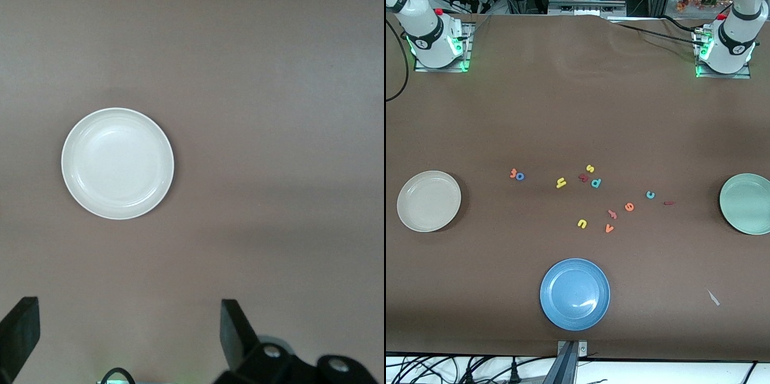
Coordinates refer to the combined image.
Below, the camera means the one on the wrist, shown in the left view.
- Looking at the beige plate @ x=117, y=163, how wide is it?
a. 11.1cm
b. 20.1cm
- b. 20.1cm
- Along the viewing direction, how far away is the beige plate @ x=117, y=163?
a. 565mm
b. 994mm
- a. 565mm
